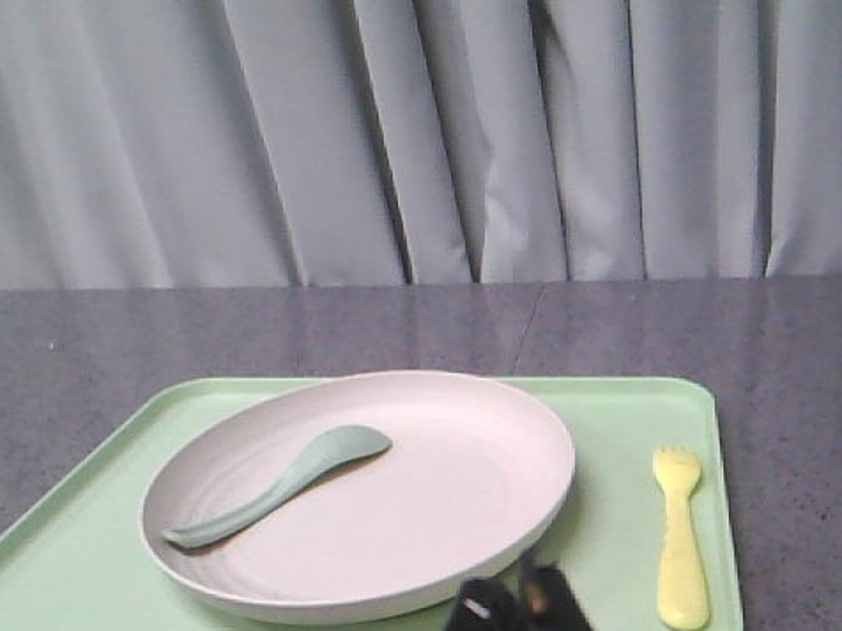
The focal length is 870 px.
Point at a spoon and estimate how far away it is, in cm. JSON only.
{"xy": [285, 486], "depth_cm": 48.2}
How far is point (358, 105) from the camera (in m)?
0.748
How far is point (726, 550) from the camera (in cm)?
40.9
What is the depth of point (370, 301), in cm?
78.5
